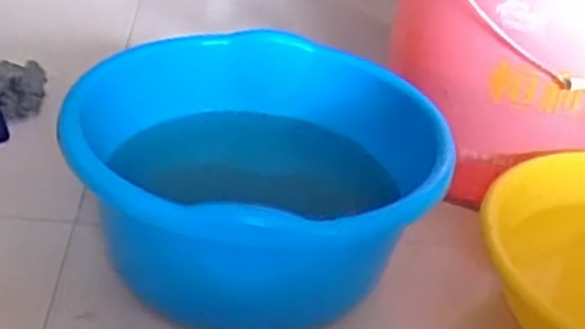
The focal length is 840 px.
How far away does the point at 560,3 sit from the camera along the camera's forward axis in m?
0.825

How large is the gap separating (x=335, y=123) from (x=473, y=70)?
16.9cm

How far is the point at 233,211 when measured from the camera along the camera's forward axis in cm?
63.0

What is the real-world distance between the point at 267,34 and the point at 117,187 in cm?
32.1

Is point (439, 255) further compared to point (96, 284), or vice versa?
point (439, 255)

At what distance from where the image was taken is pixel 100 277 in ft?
2.676

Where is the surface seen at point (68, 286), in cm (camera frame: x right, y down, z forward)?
(-20.6, 11.2, 79.2)

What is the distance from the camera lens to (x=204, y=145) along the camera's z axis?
94.4 centimetres

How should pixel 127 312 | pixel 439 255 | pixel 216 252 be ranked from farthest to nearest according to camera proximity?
pixel 439 255 → pixel 127 312 → pixel 216 252

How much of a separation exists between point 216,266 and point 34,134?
0.429 meters

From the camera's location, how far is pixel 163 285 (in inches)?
28.07

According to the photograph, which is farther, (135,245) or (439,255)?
(439,255)

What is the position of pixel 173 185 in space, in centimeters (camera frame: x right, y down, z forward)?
(-13.0, 2.3, 93.5)

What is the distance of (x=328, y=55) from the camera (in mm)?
922

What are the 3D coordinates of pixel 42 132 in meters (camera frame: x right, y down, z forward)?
(-0.298, -0.039, 1.016)

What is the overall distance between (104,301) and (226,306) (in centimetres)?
14.0

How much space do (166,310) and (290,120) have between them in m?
0.287

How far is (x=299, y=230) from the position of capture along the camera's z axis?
2.088 feet

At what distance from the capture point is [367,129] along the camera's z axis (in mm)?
929

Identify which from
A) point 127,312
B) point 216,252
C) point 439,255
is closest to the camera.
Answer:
point 216,252

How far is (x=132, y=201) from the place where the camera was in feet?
2.140

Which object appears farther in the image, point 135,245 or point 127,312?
point 127,312

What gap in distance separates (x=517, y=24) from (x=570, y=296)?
0.293 metres
